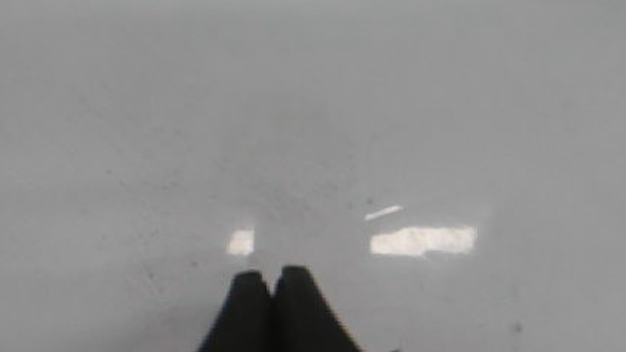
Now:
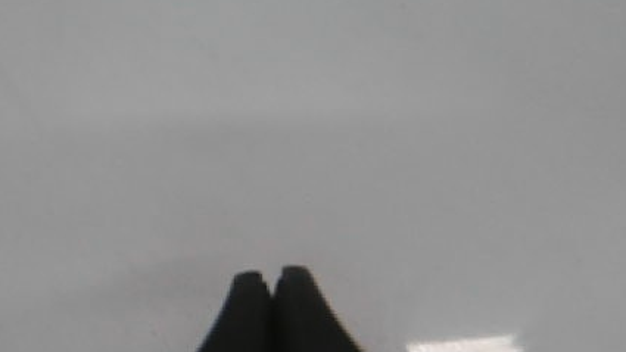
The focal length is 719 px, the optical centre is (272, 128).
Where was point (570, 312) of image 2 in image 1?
[556, 158]
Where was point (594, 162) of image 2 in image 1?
out of view
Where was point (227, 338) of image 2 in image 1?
on the gripper
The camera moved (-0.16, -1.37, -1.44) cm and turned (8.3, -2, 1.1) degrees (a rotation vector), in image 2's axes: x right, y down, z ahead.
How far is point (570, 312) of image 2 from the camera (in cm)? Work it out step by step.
In image 1: (556, 158)
Lens distortion: small
Corrected for the turn = (556, 158) rotated by (-8.3, 2, -1.1) degrees = (592, 259)
Disparity in y = 259 - 312 = -53 px
Pixels from centre = 259 - 128 = 131 px
Depth = (focal length × move down - pixels from centre × move ahead) / disparity = (719 × (-1.37) - 131 × (-1.44)) / (-53) = (-985.03 - (-188.64)) / (-53) = -796.39 / (-53) = 15.0 cm
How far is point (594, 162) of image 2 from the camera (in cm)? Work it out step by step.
In image 1: out of view, so can't triangulate
Estimated depth ≈ 15.6 cm
